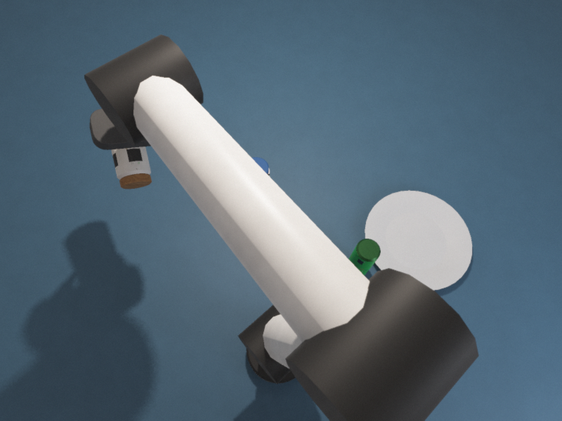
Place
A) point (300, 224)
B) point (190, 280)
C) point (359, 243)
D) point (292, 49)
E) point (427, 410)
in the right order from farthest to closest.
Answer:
point (292, 49), point (190, 280), point (359, 243), point (300, 224), point (427, 410)

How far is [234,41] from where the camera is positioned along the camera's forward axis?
129.1 cm

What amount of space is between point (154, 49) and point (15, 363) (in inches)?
29.58

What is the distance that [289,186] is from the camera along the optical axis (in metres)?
1.06

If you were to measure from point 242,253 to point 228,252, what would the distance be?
1.992 feet

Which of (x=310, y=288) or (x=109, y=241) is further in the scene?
(x=109, y=241)

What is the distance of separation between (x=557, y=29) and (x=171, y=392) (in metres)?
1.66

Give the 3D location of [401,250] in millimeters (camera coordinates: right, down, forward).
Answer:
(302, 101, 986)

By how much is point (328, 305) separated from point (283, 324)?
0.25 meters

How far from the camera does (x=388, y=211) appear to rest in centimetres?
102.5

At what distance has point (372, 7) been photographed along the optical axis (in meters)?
1.39

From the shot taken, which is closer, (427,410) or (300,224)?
(427,410)

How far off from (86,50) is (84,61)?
46 mm

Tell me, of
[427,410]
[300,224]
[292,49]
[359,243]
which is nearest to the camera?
[427,410]

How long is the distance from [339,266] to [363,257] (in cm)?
51.5

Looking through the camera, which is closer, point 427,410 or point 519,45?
point 427,410

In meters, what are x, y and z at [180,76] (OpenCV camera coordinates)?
(-0.130, -0.174, 0.510)

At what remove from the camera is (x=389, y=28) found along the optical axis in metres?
1.35

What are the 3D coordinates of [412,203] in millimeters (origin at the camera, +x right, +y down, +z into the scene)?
(345, -19, 1038)

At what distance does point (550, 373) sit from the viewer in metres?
0.88

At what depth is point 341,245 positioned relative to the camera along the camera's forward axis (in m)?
0.99

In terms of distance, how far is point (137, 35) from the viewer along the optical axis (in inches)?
50.62

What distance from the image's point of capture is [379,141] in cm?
113.6
